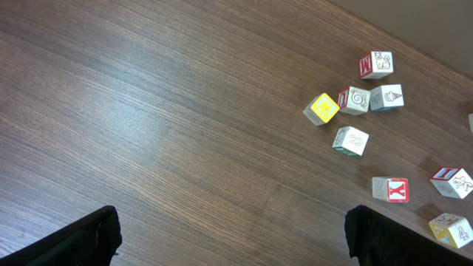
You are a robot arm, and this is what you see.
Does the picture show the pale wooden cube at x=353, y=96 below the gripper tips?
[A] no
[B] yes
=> [A]
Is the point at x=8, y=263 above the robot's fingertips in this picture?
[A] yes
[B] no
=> [B]
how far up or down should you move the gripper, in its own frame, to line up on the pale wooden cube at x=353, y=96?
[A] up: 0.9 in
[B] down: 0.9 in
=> [B]
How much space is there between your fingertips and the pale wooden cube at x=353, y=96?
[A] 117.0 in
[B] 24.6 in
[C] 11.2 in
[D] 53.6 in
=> [C]
